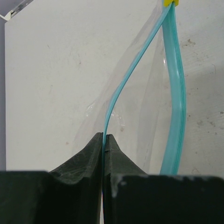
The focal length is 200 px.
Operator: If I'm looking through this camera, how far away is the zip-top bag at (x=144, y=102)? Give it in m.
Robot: 0.361m
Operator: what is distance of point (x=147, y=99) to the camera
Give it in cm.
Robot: 35.8cm
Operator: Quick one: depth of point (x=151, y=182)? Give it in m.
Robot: 0.032m
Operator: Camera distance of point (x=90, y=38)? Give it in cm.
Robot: 46.0cm
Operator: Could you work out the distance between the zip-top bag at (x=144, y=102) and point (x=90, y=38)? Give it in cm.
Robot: 21.0cm
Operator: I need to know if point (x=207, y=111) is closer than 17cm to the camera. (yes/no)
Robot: no
